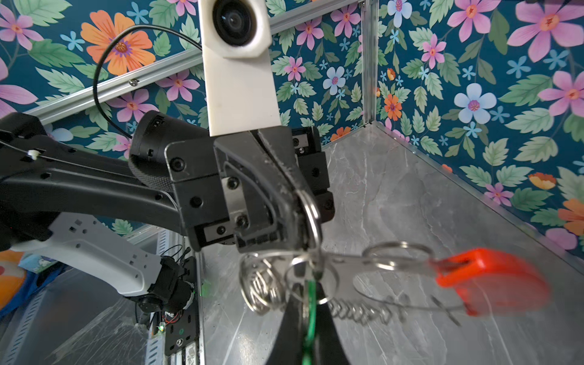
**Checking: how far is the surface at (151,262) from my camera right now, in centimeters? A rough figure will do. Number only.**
40

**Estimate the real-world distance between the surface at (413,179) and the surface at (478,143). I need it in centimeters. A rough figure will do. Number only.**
16

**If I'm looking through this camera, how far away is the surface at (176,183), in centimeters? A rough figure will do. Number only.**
12

